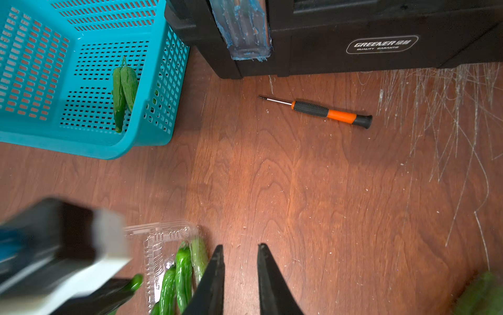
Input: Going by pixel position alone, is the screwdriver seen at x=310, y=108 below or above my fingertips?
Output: The screwdriver seen at x=310, y=108 appears above the fingertips in the image.
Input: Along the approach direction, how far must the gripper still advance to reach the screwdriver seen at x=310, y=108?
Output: The screwdriver seen at x=310, y=108 is 0.171 m ahead.
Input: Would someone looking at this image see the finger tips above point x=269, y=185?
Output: No.
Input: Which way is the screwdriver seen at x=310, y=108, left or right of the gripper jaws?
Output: I'd say right.
